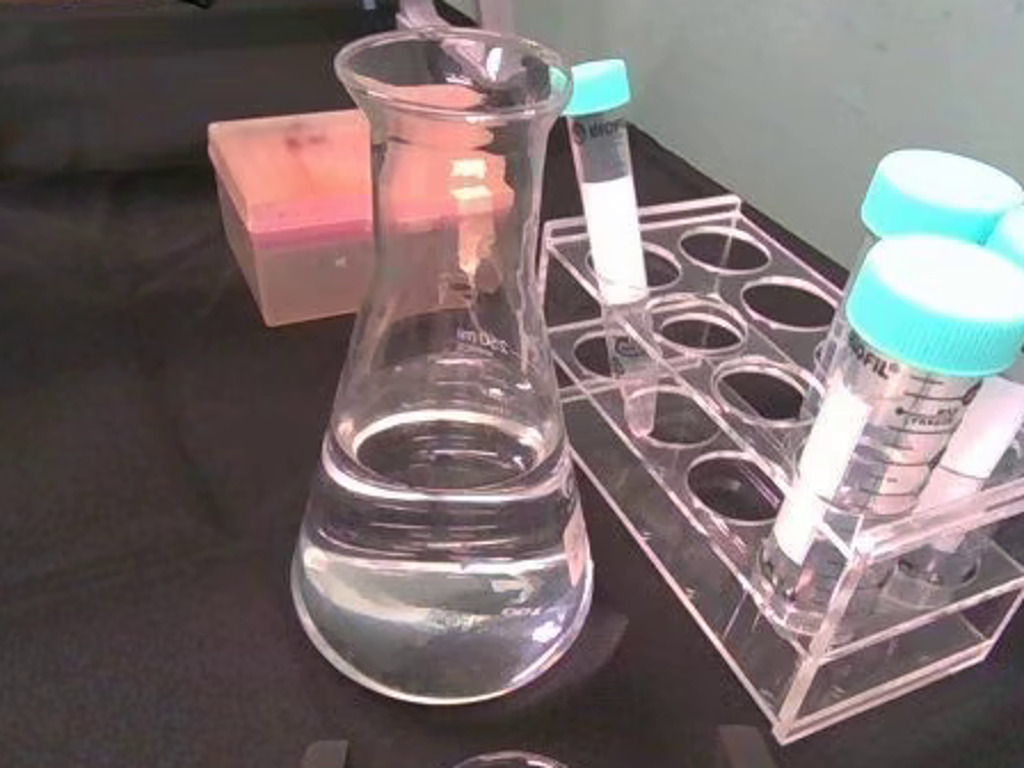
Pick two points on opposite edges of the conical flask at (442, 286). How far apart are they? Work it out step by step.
Actual span ≈ 15.6 cm
Endpoints: (442, 30), (442, 702)
Apparent span = 702 − 30 = 672 px
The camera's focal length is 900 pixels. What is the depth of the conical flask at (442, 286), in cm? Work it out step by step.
Depth = focal length × actual span ÷ apparent span = 900 × 15.6 ÷ 672 = 20.9 cm
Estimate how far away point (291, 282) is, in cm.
35.5
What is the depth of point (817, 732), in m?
0.24
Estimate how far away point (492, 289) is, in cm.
18.4
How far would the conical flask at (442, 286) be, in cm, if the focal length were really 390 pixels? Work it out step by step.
Depth = focal length × actual span ÷ apparent span = 390 × 15.6 ÷ 672 = 9.1 cm
